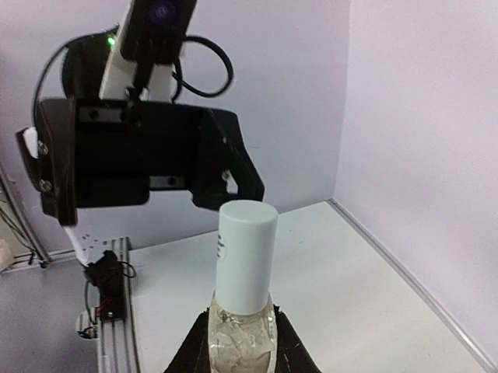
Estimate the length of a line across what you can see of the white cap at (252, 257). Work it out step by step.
Actual size ≈ 1.5 cm
Opposite edges: (218, 256), (272, 259)
Size in the image = √((272 - 218)² + (259 - 256)²) = 54 px
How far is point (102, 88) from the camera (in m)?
0.14
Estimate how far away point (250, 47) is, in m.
0.64
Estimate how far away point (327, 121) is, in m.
0.86
